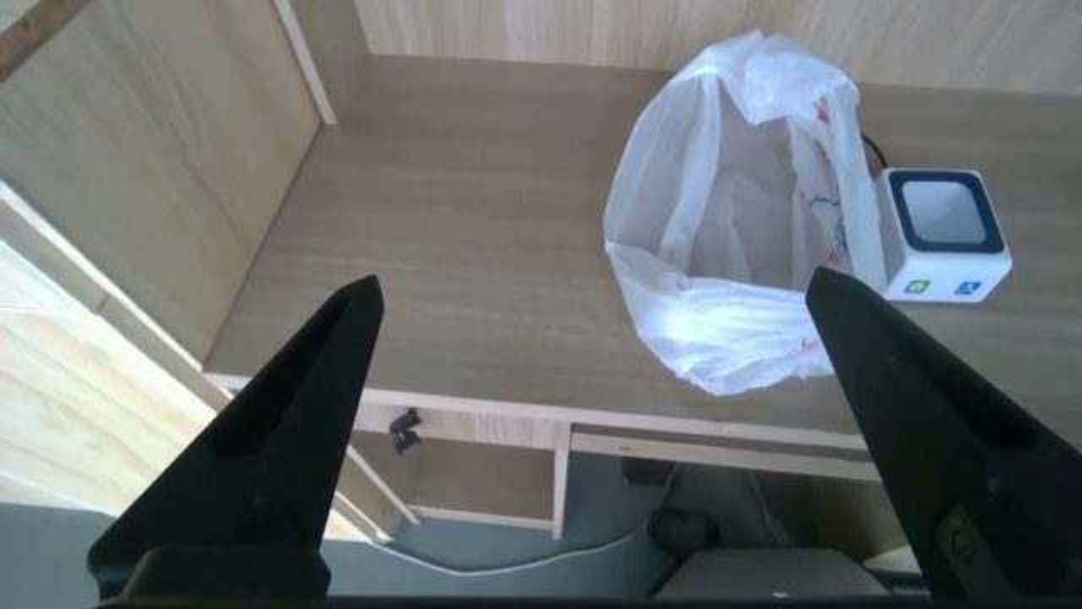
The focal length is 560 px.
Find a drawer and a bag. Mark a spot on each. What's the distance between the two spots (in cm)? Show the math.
Drawer: at (501, 430), depth ≈ 54.4 cm
Bag: at (741, 208), depth ≈ 55.6 cm
Difference in the image plane ≈ 32.5 cm
Depth difference = 55.6 - 54.4 = 1.2 cm
Straight-line distance = √(difference in the image plane² + depth difference²) = √(32.5² + 1.2²) = 32.5 cm
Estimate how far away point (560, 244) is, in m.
0.547
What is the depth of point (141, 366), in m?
0.425
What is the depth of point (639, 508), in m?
1.090
